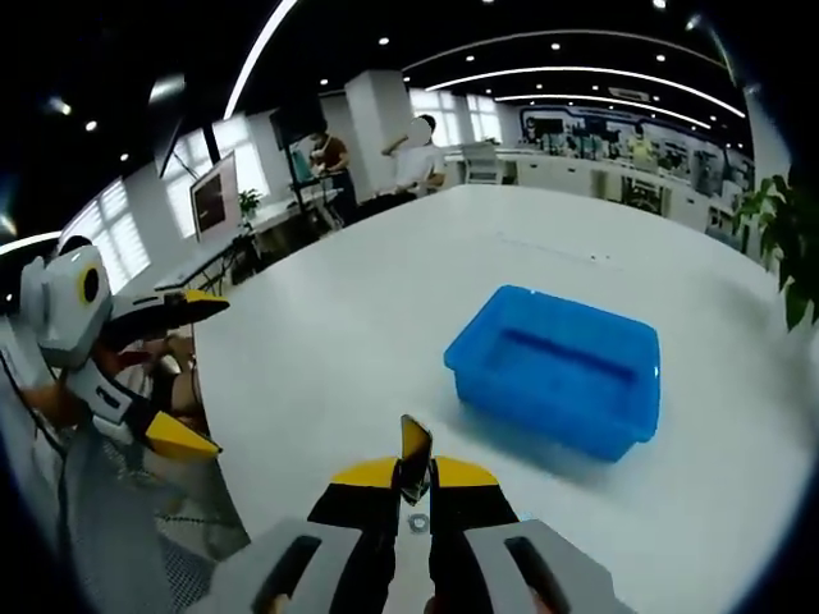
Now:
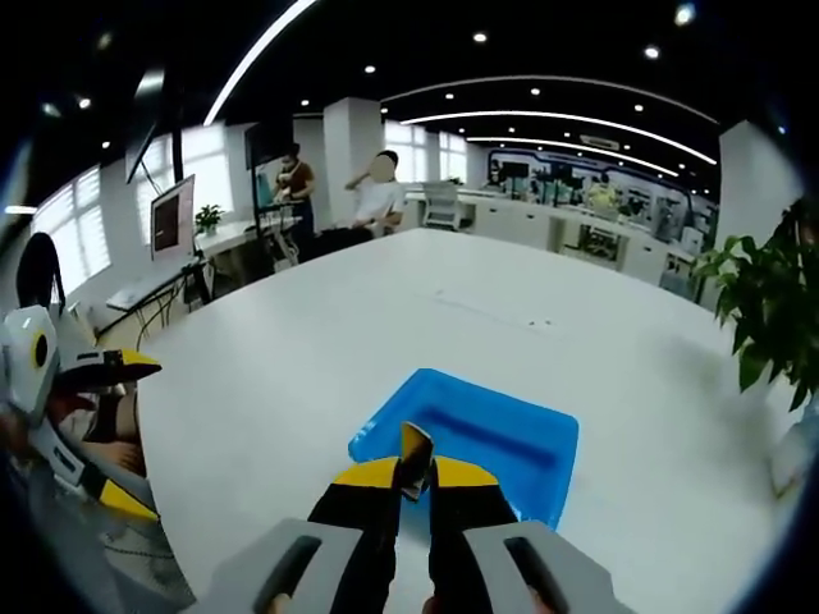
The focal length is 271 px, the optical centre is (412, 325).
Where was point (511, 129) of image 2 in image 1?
[538, 86]
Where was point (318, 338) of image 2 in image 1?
[383, 281]
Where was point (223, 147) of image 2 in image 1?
[248, 137]
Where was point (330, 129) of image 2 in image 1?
[356, 103]
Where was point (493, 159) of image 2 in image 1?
[526, 116]
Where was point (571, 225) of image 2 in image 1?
[612, 178]
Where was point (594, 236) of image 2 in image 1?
[636, 189]
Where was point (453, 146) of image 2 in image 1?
[483, 107]
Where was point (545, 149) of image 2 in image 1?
[576, 103]
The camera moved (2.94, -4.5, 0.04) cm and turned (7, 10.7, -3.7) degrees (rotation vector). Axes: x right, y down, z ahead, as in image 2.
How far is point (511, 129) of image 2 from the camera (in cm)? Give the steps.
Same point in image 1: (538, 86)
Lens distortion: too large to triangulate
Estimated depth ≈ 428.2 cm
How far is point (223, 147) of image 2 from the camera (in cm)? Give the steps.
Same point in image 1: (248, 137)
Lens distortion: too large to triangulate
Estimated depth ≈ 259.7 cm
